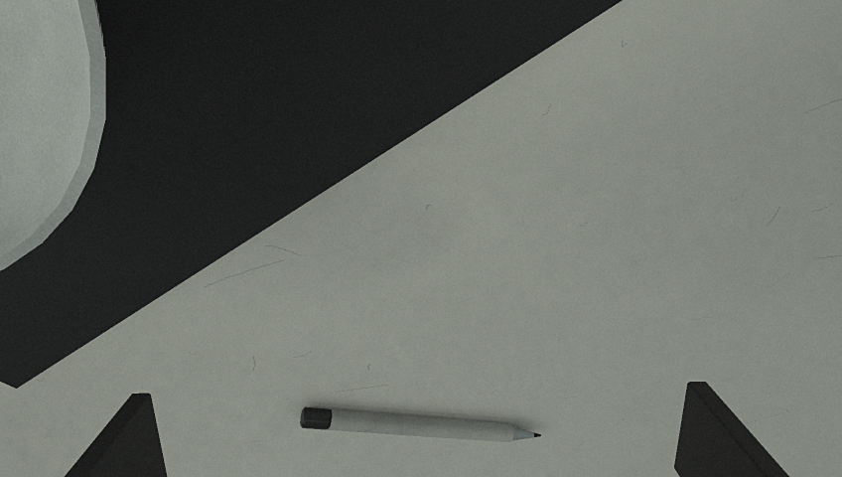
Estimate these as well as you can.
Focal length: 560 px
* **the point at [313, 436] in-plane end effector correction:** 5.6 cm left, 12.7 cm down
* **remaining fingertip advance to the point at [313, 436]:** 16.0 cm
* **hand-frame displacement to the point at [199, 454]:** 11.6 cm left, 13.2 cm down, 15.3 cm forward
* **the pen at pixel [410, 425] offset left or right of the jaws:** 0.3 cm left
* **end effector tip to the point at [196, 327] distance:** 15.7 cm
